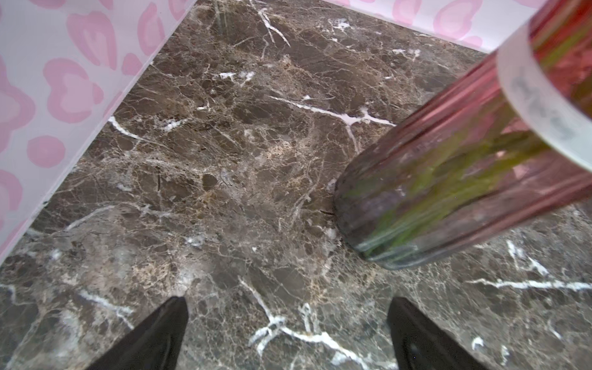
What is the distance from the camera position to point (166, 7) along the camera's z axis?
0.31 m

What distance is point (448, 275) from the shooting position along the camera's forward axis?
216mm

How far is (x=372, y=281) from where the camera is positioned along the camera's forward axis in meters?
0.20

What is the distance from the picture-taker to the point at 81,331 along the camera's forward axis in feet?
0.53

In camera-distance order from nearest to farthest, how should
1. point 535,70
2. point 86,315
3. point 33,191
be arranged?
point 535,70, point 86,315, point 33,191

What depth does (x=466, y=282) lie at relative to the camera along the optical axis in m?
0.22

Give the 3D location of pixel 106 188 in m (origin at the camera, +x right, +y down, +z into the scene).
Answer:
(-0.186, 0.003, 0.202)

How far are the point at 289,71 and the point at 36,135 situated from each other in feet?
0.94

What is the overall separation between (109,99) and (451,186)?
1.163 ft

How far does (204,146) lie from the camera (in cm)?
23.2

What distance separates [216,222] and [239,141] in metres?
0.09

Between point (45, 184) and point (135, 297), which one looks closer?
point (135, 297)

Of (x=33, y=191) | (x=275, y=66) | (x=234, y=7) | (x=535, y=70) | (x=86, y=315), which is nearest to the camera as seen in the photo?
(x=535, y=70)

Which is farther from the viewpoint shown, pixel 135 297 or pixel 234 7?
pixel 234 7

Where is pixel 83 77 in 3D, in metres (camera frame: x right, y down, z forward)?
(-0.248, -0.118, 0.240)

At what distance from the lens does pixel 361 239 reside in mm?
173

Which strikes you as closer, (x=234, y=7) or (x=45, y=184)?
(x=45, y=184)

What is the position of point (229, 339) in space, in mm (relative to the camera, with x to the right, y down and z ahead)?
(-55, 118, 174)

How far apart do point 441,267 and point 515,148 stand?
0.18 meters

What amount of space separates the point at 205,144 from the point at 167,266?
0.390 feet

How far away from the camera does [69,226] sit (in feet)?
0.61

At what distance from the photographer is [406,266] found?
0.17 m

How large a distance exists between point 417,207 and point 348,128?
0.16 m
